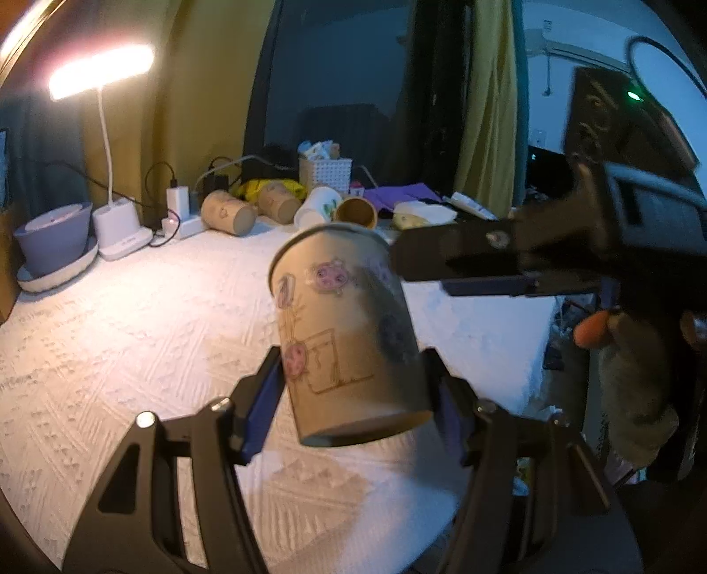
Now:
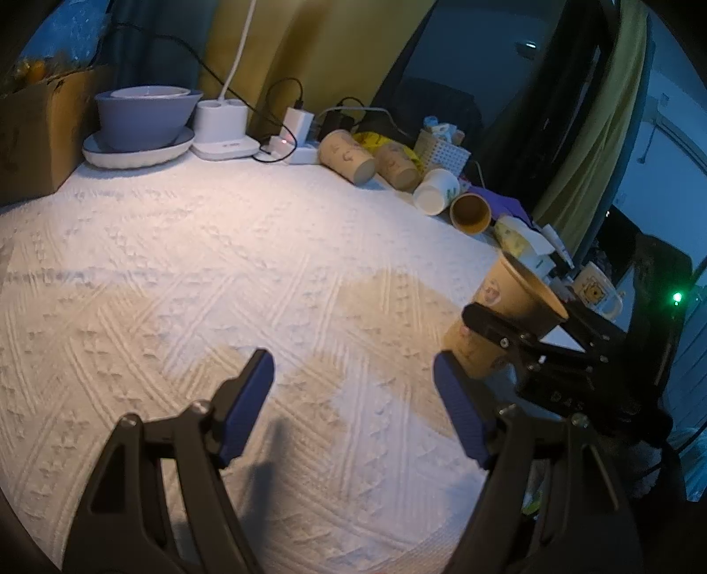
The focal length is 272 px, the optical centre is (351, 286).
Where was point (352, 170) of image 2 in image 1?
[230, 224]
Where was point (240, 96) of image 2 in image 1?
[124, 195]
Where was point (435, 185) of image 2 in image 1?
[311, 205]
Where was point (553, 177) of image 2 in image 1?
[460, 146]
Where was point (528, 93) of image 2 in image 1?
[408, 79]
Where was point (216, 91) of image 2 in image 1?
[104, 196]
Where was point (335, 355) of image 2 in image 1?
[192, 392]
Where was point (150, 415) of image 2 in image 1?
[73, 458]
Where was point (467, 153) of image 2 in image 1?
[348, 161]
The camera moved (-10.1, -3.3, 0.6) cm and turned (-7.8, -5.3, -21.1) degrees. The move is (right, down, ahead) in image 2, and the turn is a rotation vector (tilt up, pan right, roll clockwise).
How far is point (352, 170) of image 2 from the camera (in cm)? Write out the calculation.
Same point in image 1: (230, 224)
Lens distortion: too large to triangulate
Depth: about 38.4 cm
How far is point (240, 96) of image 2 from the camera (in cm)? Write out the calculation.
Same point in image 1: (124, 195)
Lens distortion: too large to triangulate
Depth: about 32.7 cm
